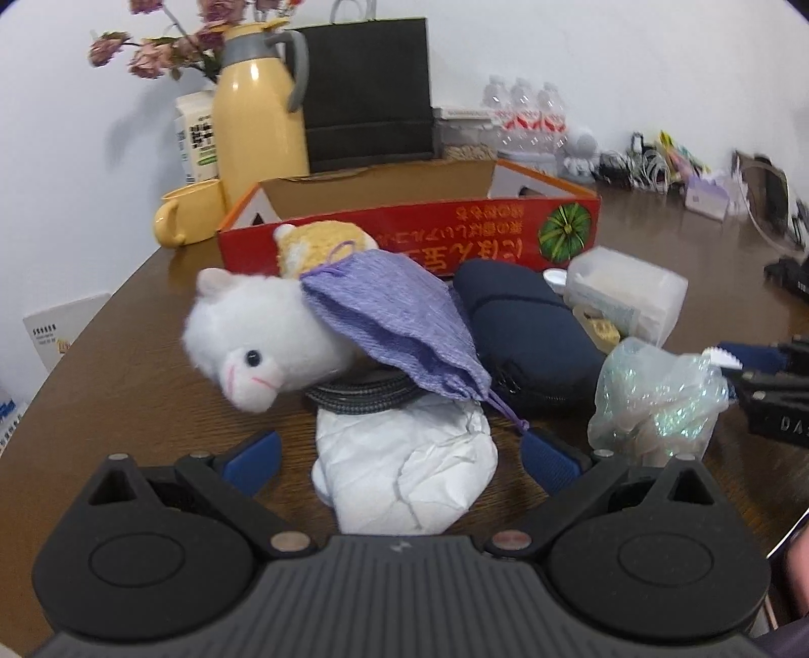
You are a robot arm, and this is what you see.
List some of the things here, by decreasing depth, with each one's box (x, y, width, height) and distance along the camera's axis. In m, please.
- black paper bag: [299, 19, 135, 154], 0.558 m
- yellow mug: [153, 179, 73, 69], 0.450 m
- yellow thermal jug: [212, 19, 97, 190], 0.425 m
- red cardboard box: [218, 161, 382, 114], 0.272 m
- clear plastic box: [564, 247, 124, 100], 0.210 m
- yellow plush toy: [274, 220, 105, 58], 0.206 m
- black coiled cable: [304, 369, 120, 46], 0.175 m
- white plush toy: [183, 268, 174, 145], 0.147 m
- white crumpled plastic package: [312, 394, 186, 141], 0.136 m
- iridescent plastic bag: [588, 338, 141, 128], 0.120 m

